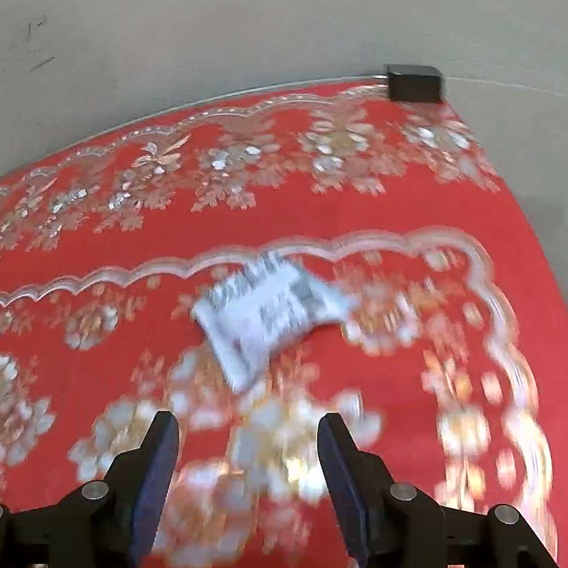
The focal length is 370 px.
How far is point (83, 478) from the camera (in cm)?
19.0
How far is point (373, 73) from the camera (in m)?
0.382
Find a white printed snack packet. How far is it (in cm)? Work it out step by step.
Location: (268, 310)
Edges: (212, 350), (317, 276)
Size in pixels = √((317 − 212)² + (350 − 276)²) = 128 px
True size ≈ 7.1 cm
Distance from the camera = focal length × true size ÷ size in pixels = 370 × 7.1 ÷ 128 = 20.5 cm
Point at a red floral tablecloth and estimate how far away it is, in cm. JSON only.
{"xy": [109, 363], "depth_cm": 22.9}
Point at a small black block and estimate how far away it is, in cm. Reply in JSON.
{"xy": [414, 83], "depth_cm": 30.2}
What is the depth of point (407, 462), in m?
0.154
